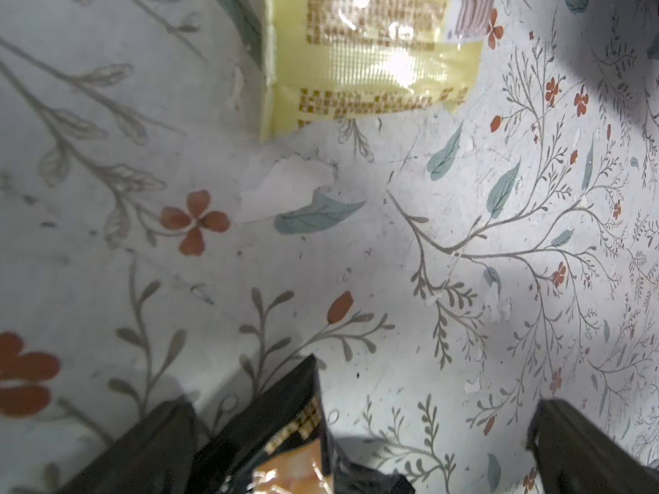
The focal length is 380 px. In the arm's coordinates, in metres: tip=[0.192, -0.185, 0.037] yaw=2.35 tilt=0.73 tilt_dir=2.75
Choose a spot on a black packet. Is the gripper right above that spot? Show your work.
Black packet: at (274, 457)
Where the gripper would land: (318, 368)
Offset right in the image ~ -0.020 m
Offset up in the image ~ -0.010 m
Image right, in the arm's axes = (cos(yaw), sin(yaw)) = (cos(2.35), sin(2.35)) = (-0.703, 0.711)
Image up, in the arm's axes = (-sin(yaw), cos(yaw)) = (-0.711, -0.703)
Move = offset right * image right + offset up * image up = -0.020 * (-0.703, 0.711) + (-0.010) * (-0.711, -0.703) = (0.021, -0.007) m
Target = tip + move = (0.192, -0.185) + (0.021, -0.007) = (0.213, -0.192) m
Distance to move = sqrt(0.021**2 + (-0.007)**2) = 0.022 m
Lined up (within 0.02 m)? 0.022 >= 0.02, so no
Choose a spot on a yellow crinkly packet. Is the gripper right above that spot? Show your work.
Yellow crinkly packet: at (375, 21)
Where the gripper would land: (318, 368)
Offset right in the image ~ 0.009 m
Offset up in the image ~ 0.091 m
Image right, in the arm's axes = (cos(yaw), sin(yaw)) = (cos(2.35), sin(2.35)) = (-0.703, 0.711)
Image up, in the arm's axes = (-sin(yaw), cos(yaw)) = (-0.711, -0.703)
Move = offset right * image right + offset up * image up = 0.009 * (-0.703, 0.711) + 0.091 * (-0.711, -0.703) = (-0.071, -0.058) m
Target = tip + move = (0.192, -0.185) + (-0.071, -0.058) = (0.121, -0.243) m
Distance to move = sqrt((-0.071)**2 + (-0.058)**2) = 0.092 m
Lined up (within 0.02 m)? 0.092 >= 0.02, so no
